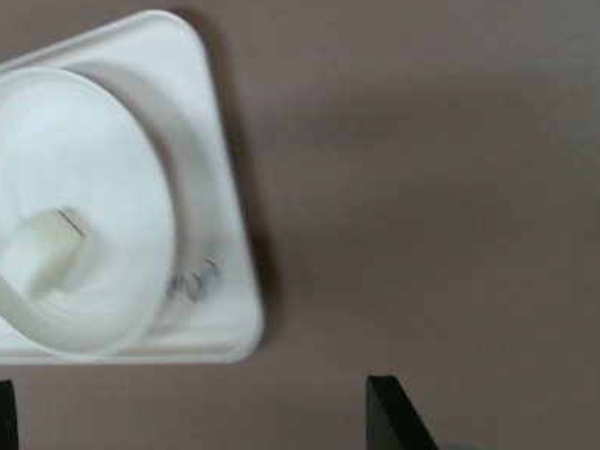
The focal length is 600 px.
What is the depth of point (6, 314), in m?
0.463
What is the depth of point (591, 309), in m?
0.280
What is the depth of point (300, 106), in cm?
33.3
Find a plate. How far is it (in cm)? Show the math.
Position in the image: (48, 142)
Opposite edges: (49, 67), (77, 356)
Apparent size = √((77 - 49)² + (356 - 67)²) = 290 px
Physical size ≈ 20.9 cm
Distance from the camera = focal length · physical size / apparent size = 600 · 20.9 / 290 = 43.2 cm
